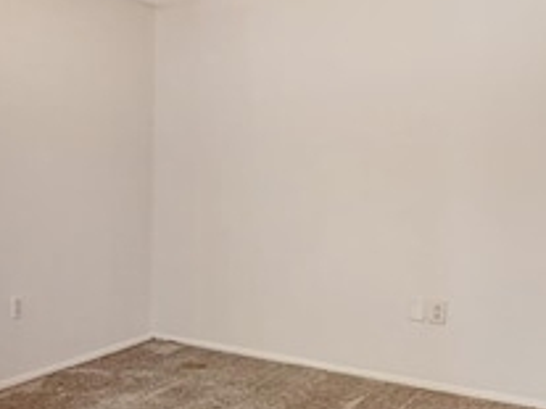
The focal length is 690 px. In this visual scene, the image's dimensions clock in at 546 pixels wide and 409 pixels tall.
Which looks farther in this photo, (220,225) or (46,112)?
(220,225)

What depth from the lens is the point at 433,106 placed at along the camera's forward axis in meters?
3.92

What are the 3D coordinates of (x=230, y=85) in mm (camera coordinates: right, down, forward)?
(-301, -770, 4462)

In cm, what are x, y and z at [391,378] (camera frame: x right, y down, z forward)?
(61, 95, 403)

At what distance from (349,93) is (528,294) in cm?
142

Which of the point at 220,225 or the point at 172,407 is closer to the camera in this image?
the point at 172,407

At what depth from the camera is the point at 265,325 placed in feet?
14.5

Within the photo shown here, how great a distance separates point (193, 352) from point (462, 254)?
171cm

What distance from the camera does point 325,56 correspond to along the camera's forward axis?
13.7 ft

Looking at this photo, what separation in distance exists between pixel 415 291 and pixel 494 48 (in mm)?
1345

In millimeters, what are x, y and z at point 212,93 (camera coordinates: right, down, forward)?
(-426, -731, 4521)

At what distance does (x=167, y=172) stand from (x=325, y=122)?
3.83 ft

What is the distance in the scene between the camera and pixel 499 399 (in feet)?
12.5

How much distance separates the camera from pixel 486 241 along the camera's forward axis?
12.6 feet

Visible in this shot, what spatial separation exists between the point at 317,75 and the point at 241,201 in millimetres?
924

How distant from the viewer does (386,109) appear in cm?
404

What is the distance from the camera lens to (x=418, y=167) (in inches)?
157

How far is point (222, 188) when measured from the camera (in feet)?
14.8

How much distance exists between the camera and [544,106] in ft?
12.1

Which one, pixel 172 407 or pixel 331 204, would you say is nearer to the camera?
pixel 172 407

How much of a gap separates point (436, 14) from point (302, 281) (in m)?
1.69
